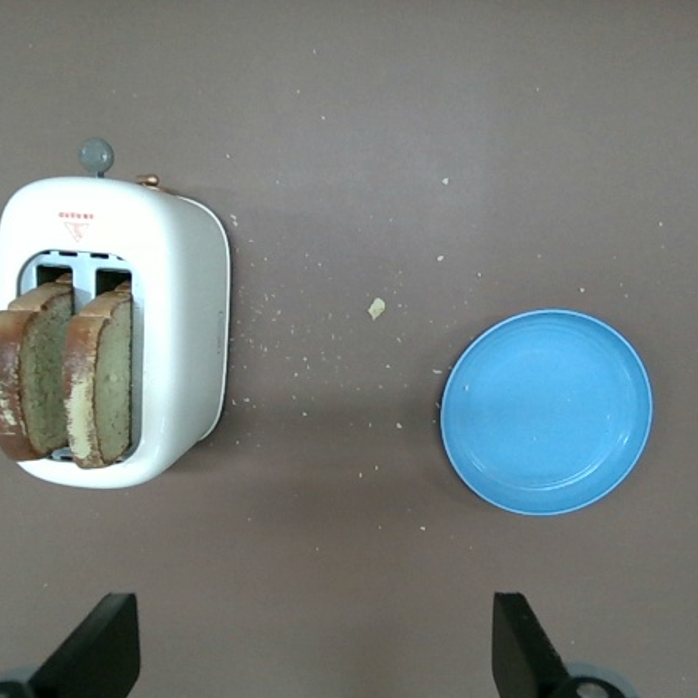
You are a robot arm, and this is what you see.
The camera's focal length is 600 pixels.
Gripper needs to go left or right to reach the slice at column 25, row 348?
left
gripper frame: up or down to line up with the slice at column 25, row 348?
up
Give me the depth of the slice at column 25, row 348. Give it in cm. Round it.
36
